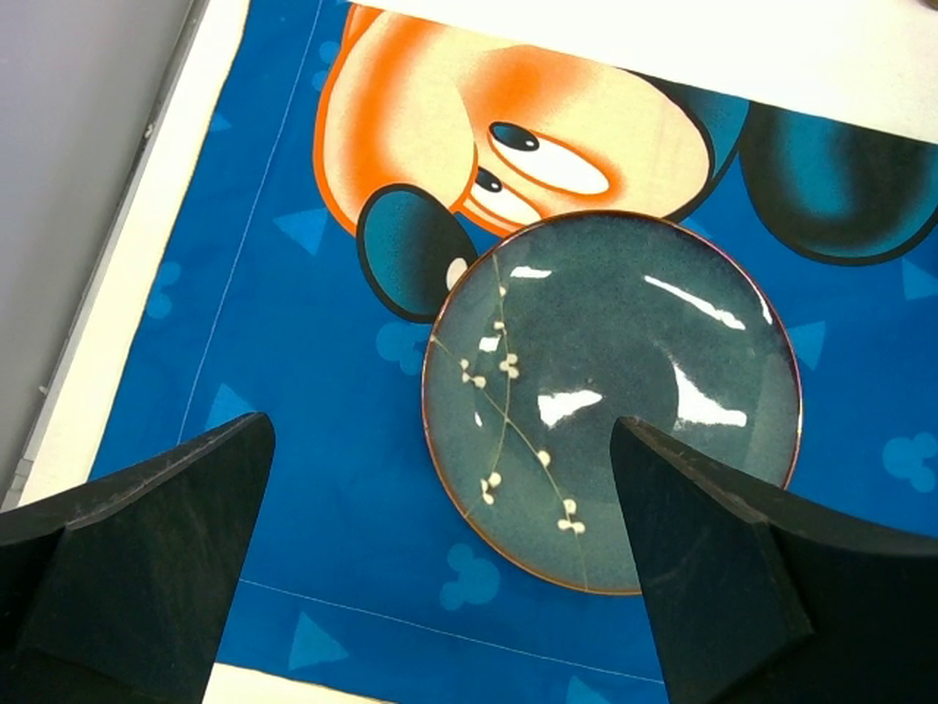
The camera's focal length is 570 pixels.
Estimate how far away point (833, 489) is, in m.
0.33
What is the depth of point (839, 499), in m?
0.33
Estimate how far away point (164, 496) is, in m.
0.10
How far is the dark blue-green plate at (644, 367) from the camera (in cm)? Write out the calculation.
Actual size ~ 21.2 cm
Edge pixels: (455, 503), (753, 282)
Apparent size = sqrt((753 - 455)**2 + (503 - 282)**2) = 371 px
Distance from the camera = focal length * actual size / apparent size = 570 * 21.2 / 371 = 32.6 cm
